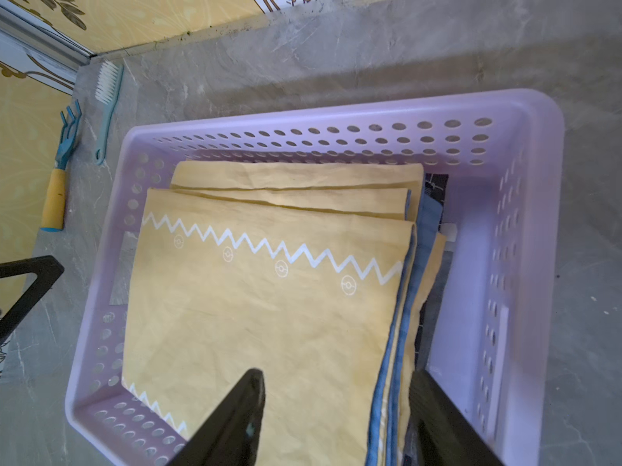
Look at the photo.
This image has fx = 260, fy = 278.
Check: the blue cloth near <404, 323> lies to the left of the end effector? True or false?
false
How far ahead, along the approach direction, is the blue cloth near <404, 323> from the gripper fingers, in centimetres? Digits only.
4.7
